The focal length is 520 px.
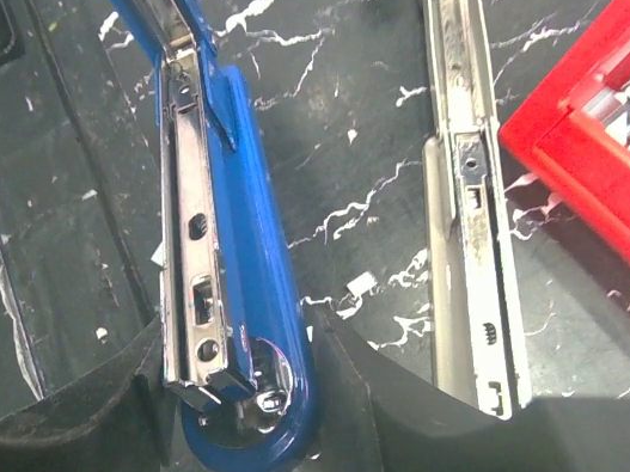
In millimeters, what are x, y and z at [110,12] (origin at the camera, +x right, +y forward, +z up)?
(-124, 303, 136)

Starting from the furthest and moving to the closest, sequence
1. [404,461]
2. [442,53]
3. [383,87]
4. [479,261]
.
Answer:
[383,87] > [442,53] > [479,261] > [404,461]

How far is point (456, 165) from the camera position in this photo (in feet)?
0.739

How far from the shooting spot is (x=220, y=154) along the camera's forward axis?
0.153 metres

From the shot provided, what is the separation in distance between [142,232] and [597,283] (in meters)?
0.214

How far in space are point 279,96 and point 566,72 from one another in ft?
0.437

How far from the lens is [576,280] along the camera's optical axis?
23.2cm

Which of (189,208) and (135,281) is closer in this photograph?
(189,208)

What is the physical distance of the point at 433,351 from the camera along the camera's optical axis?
0.752 ft

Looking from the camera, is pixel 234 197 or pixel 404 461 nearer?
pixel 404 461

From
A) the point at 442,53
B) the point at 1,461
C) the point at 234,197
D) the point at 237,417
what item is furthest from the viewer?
the point at 442,53

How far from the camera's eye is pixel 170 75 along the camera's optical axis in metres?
0.167

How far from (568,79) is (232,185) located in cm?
13.3

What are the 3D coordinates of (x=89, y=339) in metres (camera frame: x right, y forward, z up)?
(-0.115, 0.252, -0.053)

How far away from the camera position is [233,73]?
0.194 metres

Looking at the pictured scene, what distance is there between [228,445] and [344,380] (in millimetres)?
38

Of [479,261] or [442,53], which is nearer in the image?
[479,261]

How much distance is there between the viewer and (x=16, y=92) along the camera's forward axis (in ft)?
0.984

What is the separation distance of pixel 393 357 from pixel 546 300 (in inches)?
2.72

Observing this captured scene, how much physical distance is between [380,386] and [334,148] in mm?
189

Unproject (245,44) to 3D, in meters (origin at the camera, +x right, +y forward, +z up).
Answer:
(-0.039, 0.285, 0.106)

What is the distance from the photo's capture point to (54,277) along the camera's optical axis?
0.865 ft

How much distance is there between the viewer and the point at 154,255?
263mm
